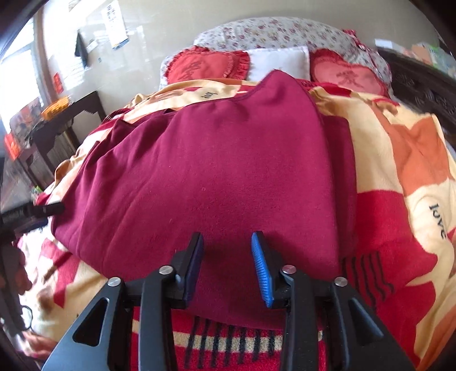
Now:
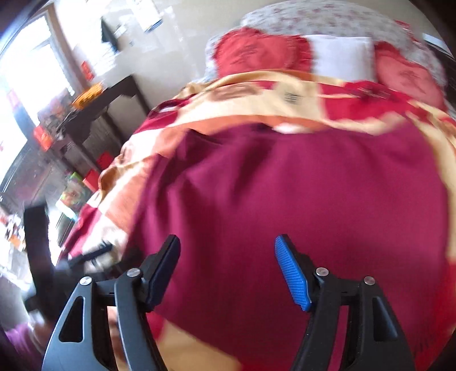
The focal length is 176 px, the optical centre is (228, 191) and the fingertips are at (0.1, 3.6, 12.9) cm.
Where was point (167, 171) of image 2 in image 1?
[100, 149]
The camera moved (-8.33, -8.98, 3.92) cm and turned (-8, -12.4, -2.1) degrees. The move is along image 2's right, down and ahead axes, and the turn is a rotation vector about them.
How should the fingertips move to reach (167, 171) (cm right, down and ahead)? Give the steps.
In image 1: (100, 149)
Lens distortion: too large to triangulate
Depth by eye ≈ 23.2 cm
Right of the camera ≈ -8.4 cm
Down from the camera ≈ -2.9 cm
From the fingertips = (right, down, depth) − fingertips = (-8.4, -2.9, 23.2) − (0.1, 3.6, 12.9) = (-8.5, -6.5, 10.3) cm
Would closing now pinch that exact spot? no
